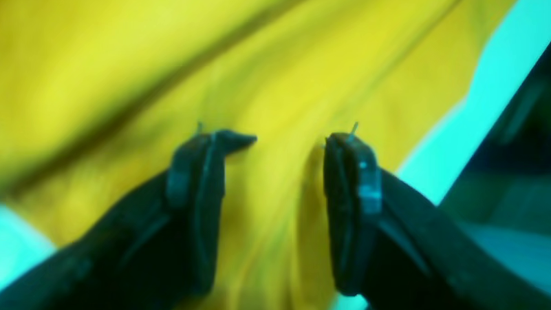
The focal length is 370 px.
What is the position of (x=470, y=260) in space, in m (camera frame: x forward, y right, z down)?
(0.063, 0.034, 0.018)

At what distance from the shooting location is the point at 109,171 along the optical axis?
10.6 cm

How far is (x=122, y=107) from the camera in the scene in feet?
0.343

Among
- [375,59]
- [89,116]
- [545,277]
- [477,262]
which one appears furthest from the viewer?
[545,277]

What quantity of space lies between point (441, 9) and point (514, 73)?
79 millimetres

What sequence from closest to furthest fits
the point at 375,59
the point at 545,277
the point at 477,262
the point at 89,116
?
1. the point at 477,262
2. the point at 89,116
3. the point at 375,59
4. the point at 545,277

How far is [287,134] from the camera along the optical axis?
132 mm

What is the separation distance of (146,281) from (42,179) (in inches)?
1.69

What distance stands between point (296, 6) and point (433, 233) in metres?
0.096

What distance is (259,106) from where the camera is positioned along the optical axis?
129mm

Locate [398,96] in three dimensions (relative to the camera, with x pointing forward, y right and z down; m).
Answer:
(0.165, 0.054, -0.025)

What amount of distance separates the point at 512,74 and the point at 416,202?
0.188 meters

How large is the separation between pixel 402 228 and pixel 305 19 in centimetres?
9.2

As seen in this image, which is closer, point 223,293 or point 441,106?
point 223,293

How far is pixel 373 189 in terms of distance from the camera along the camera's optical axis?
0.263 ft

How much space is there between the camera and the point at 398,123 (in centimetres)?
16.7

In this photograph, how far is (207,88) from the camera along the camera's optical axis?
120 millimetres

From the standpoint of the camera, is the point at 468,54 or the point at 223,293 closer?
the point at 223,293

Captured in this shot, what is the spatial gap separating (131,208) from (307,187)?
0.223 ft

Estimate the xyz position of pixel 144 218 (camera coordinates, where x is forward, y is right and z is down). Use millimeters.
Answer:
(77, -27, 13)

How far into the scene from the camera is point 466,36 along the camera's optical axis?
0.622 feet

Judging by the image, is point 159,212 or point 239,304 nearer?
point 159,212

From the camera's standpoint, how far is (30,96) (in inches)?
3.70
